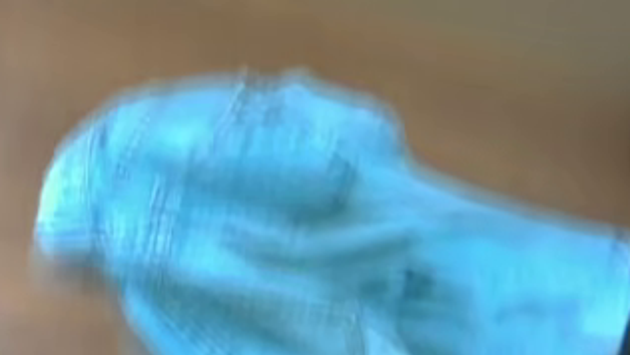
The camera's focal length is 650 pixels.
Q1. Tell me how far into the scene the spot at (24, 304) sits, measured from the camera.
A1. 412 mm

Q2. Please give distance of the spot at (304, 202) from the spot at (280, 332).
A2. 107 mm

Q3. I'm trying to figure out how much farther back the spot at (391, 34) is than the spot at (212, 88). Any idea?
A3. 139 mm

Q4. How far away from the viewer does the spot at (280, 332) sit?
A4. 461 mm

